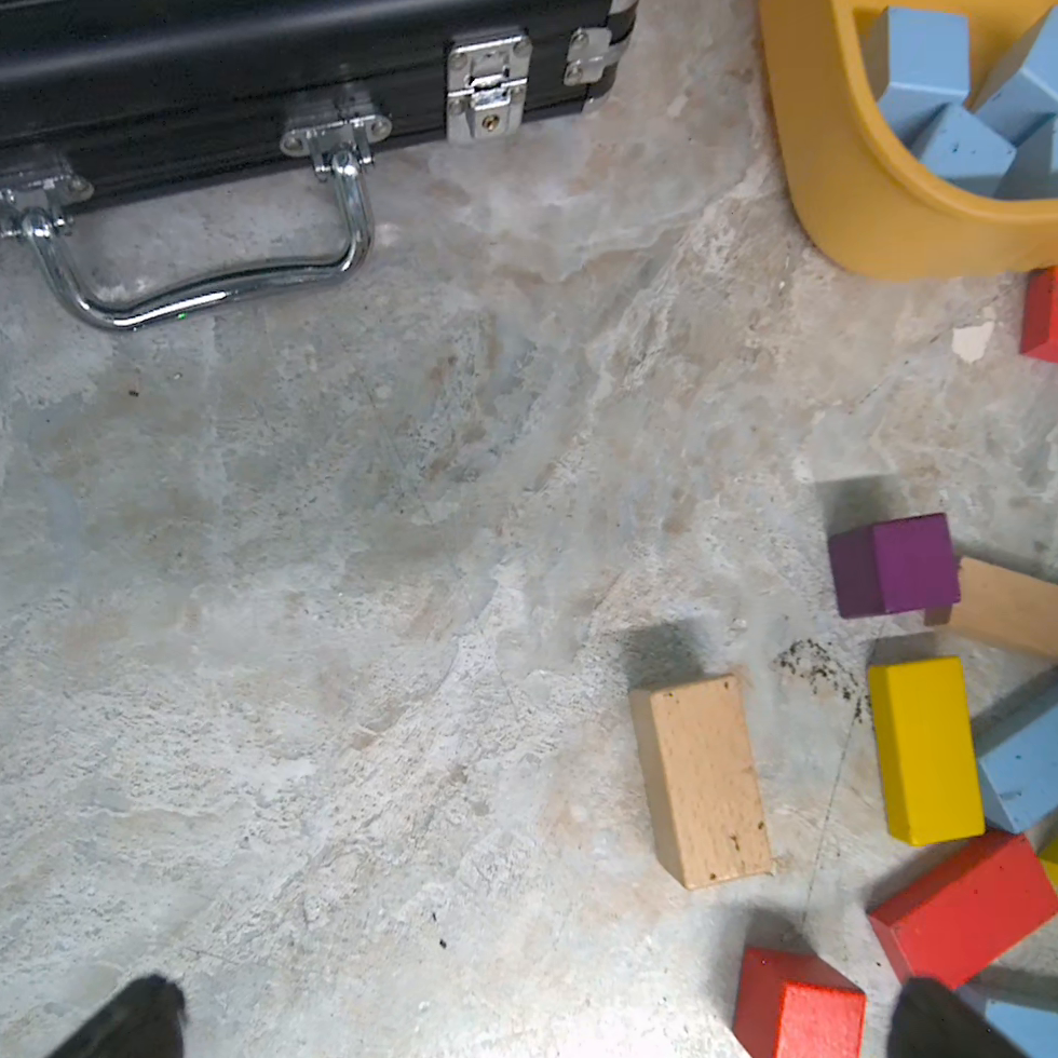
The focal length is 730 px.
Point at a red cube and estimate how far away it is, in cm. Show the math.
Pixel: (801, 1007)
Opposite edges: (735, 1011), (863, 1028)
Apparent span = √((863 - 735)² + (1028 - 1011)²) = 129 px
Actual span ≈ 4.0 cm
Depth = focal length · actual span / apparent span = 730 · 4.0 / 129 = 22.6 cm
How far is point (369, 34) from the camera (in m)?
0.208
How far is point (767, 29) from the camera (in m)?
0.269
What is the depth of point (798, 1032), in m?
0.228
